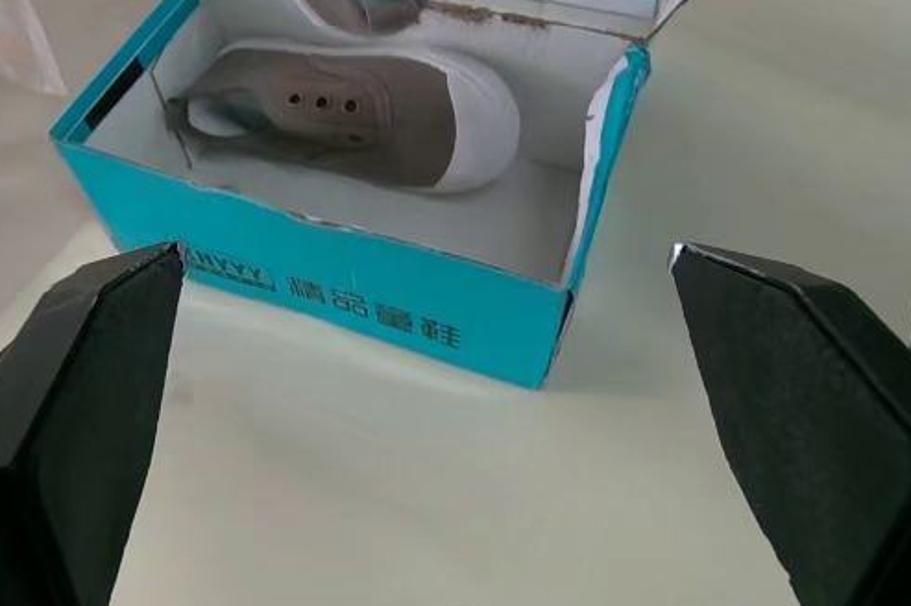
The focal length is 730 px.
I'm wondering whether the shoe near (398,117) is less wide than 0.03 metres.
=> No
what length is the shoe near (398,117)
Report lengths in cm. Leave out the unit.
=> 14.7
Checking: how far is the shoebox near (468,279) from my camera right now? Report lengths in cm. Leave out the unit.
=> 24.8
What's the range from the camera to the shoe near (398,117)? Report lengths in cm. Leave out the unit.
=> 30.3
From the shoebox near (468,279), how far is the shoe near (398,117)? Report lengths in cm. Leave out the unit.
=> 8.7
